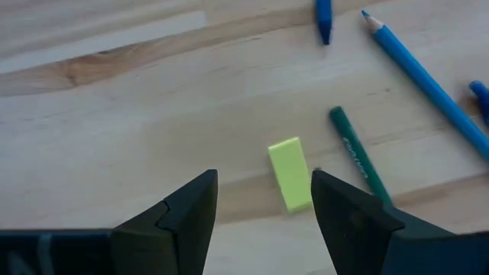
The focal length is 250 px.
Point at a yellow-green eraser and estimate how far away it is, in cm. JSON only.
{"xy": [290, 175], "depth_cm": 16.1}
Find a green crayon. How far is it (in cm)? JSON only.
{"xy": [359, 155], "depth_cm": 15.7}
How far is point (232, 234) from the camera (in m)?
0.168
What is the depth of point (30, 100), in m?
0.140
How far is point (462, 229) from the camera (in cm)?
18.1
